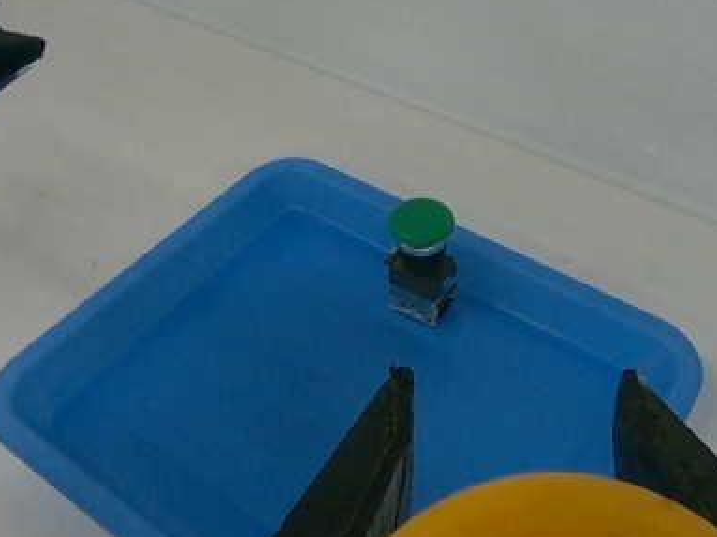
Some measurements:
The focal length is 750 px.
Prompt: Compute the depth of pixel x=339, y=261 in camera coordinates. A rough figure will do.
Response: Depth: 51 centimetres.

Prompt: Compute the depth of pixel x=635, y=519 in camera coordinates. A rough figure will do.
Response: Depth: 6 centimetres.

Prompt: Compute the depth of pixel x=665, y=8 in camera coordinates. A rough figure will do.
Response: Depth: 50 centimetres.

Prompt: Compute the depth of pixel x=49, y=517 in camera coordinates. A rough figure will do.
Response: Depth: 40 centimetres.

